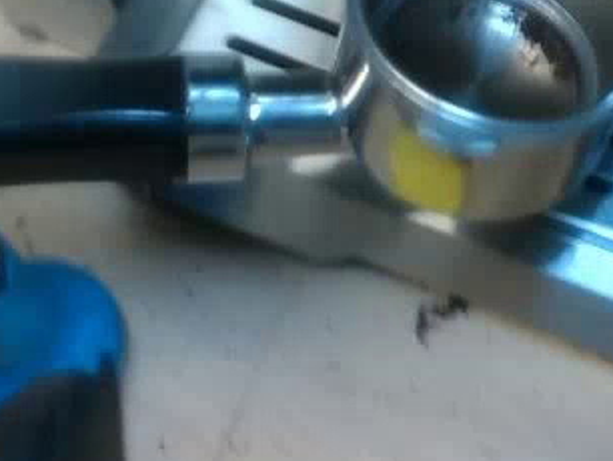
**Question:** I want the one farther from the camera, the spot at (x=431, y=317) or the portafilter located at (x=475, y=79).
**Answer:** spot at (x=431, y=317)

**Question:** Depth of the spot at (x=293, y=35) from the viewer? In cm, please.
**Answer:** 34.5

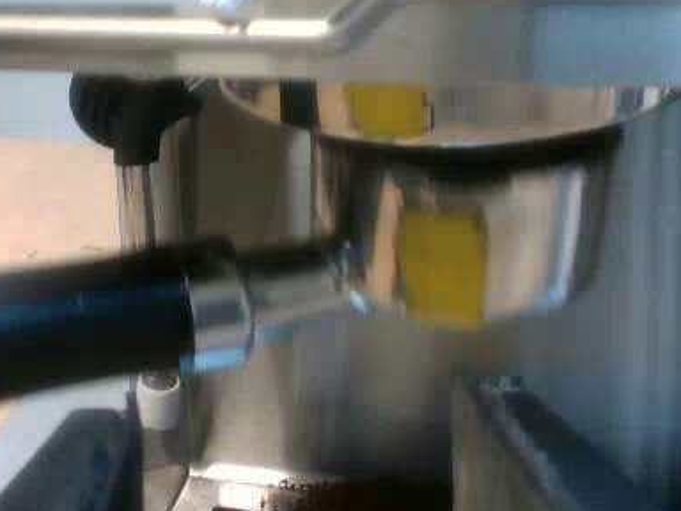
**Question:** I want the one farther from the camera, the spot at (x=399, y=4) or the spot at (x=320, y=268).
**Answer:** spot at (x=320, y=268)

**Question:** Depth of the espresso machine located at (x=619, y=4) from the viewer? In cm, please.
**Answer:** 14.0

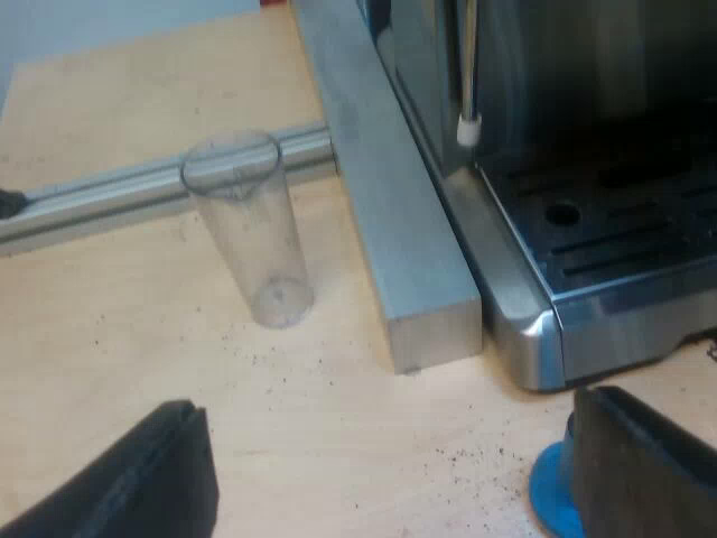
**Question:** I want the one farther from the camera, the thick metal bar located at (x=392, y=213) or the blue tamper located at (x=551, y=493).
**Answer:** thick metal bar

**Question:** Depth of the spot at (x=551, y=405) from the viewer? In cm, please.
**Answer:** 36.1

